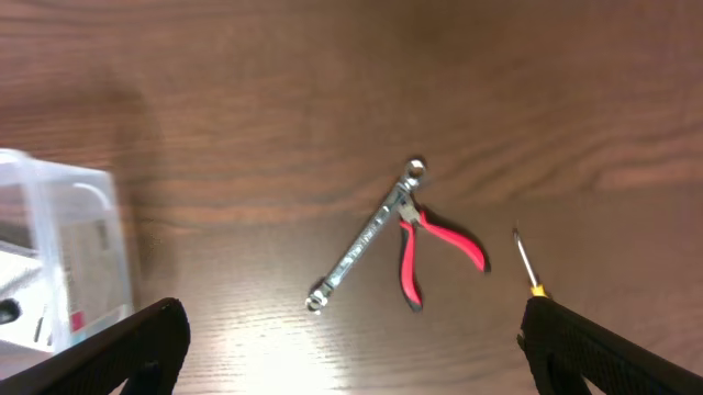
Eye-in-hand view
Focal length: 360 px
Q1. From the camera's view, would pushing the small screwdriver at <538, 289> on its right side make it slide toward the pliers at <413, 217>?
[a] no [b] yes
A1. b

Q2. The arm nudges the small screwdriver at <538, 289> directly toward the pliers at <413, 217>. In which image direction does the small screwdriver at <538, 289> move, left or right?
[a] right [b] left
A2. b

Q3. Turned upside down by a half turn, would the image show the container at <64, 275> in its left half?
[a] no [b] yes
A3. a

